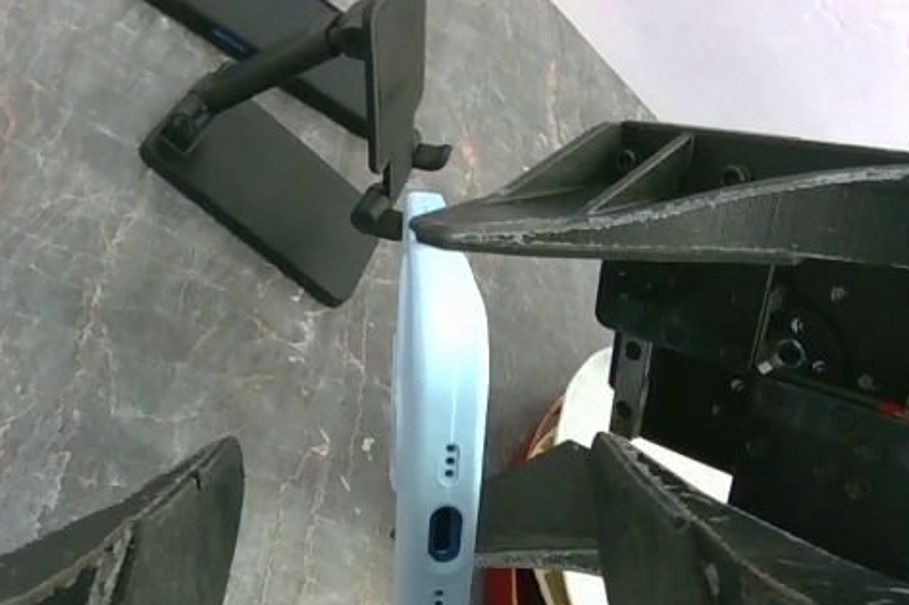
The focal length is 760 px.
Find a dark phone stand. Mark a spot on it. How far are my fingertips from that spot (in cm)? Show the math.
Where the fingertips would meet: pixel (415, 449), depth ≈ 14.9 cm
Dark phone stand: pixel (380, 33), depth ≈ 26.1 cm
Forward = object depth - fingertip depth = 26.1 - 14.9 = 11.2 cm
Right of the fingertips ≈ -1.3 cm
Down from the fingertips ≈ -13.0 cm
Straight-line distance = √(forward² + right² + down²) = √(11.2² + (-1.3)² + (-13.0)²) = 17.2 cm
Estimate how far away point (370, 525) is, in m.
0.327
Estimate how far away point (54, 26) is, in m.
0.323
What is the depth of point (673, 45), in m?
0.699
